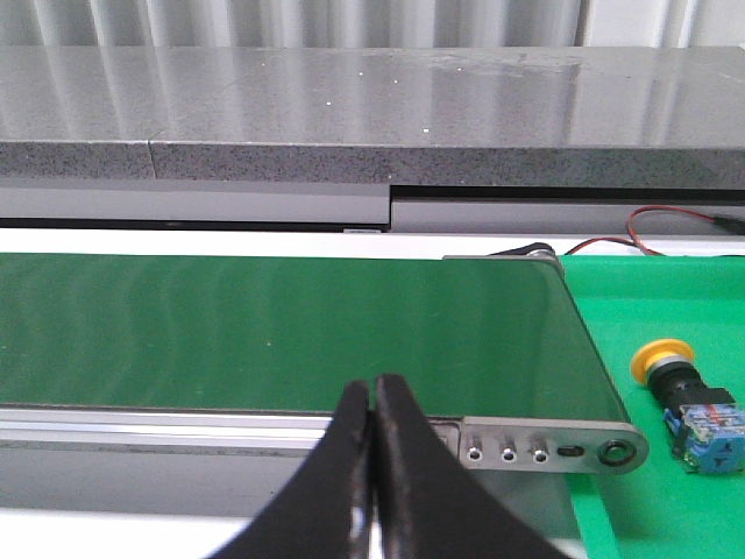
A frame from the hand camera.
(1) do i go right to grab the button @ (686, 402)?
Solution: yes
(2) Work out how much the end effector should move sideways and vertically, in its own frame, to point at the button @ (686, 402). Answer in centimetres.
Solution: 17.3 right, 11.4 down
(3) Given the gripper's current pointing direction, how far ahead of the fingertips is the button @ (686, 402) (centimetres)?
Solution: 18.0
